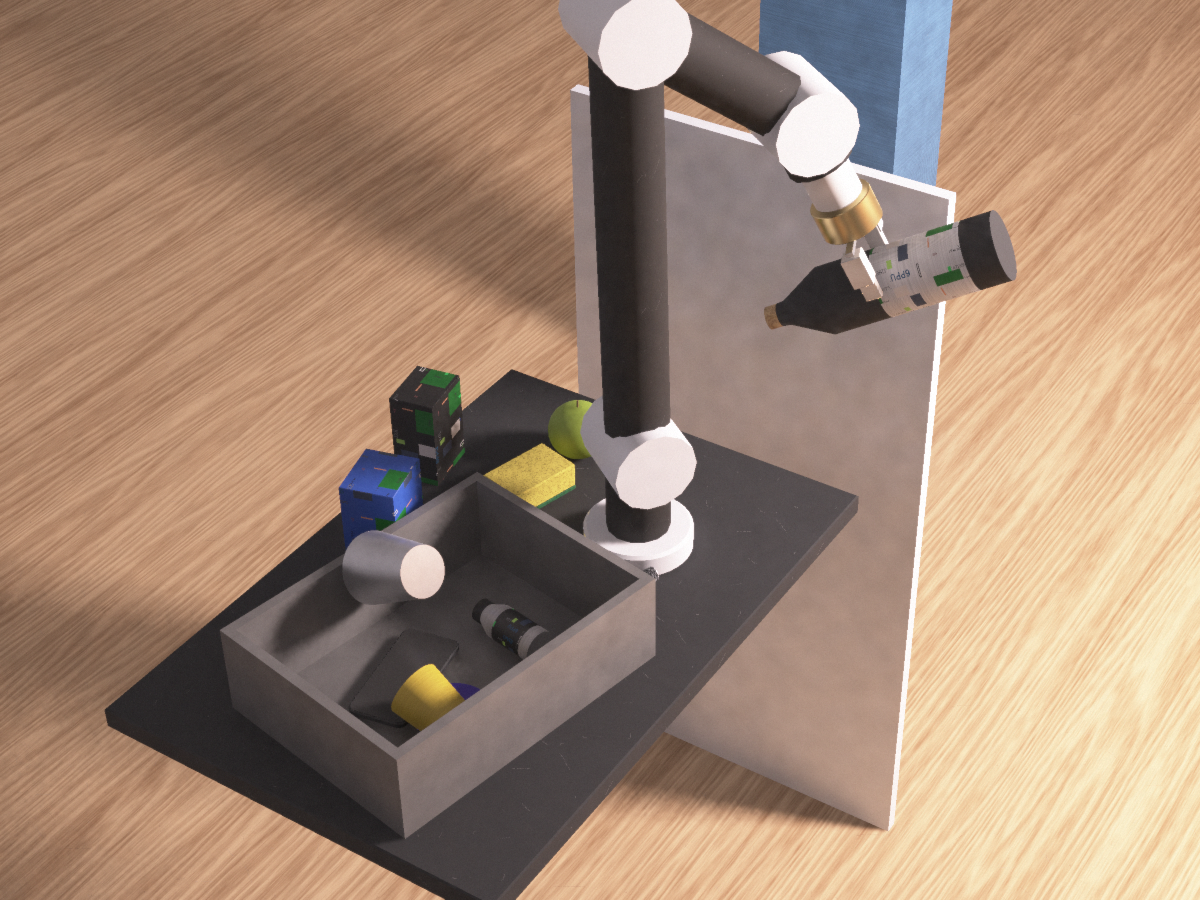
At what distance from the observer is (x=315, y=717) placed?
2269mm

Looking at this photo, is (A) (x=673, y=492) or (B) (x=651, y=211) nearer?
(B) (x=651, y=211)

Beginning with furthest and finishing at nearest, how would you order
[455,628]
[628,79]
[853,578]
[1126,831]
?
[1126,831] > [853,578] > [455,628] > [628,79]

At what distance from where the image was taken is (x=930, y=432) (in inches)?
112.23

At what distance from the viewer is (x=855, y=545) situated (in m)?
3.023

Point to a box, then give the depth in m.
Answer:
[428,422], 2.686 m

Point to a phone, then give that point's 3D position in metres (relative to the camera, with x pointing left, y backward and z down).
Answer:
(397, 671), at (0.238, -2.438, 0.260)

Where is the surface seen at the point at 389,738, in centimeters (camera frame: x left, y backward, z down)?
(24.0, -236.7, 32.9)

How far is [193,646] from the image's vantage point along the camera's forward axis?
2502 millimetres

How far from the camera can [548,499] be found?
8.893ft

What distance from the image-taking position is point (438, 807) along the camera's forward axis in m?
2.270

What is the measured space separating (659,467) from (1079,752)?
50.33 inches

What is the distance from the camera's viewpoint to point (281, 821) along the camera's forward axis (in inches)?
131.82

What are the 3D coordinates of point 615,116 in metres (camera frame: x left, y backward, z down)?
(-0.017, -2.232, -0.359)

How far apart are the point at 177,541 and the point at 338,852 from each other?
875mm

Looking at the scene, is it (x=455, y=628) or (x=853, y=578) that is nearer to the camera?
(x=455, y=628)

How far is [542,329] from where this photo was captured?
14.723 ft

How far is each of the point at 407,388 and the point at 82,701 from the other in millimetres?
1199

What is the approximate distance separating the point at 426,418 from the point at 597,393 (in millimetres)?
528
